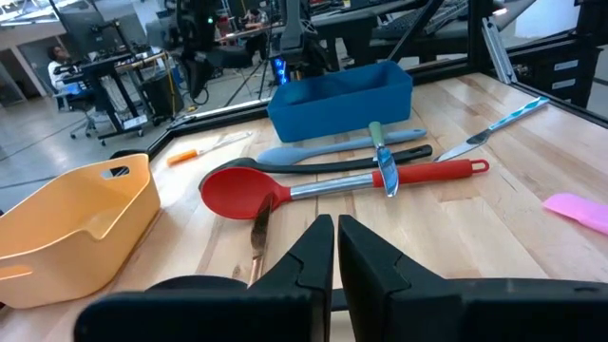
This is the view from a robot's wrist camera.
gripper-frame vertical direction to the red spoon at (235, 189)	down
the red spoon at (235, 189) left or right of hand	left
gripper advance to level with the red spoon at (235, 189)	25.5 cm
